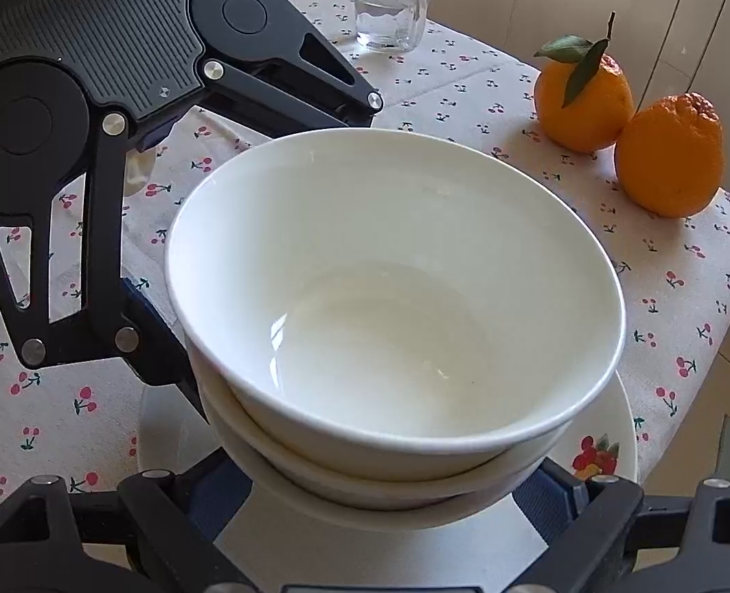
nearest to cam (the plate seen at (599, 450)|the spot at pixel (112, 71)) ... the spot at pixel (112, 71)
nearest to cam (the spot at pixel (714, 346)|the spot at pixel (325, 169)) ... the spot at pixel (325, 169)
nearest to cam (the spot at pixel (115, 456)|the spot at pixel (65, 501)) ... the spot at pixel (65, 501)
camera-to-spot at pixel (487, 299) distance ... 14 cm
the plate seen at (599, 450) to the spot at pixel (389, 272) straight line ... 11 cm
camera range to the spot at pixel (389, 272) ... 15 cm
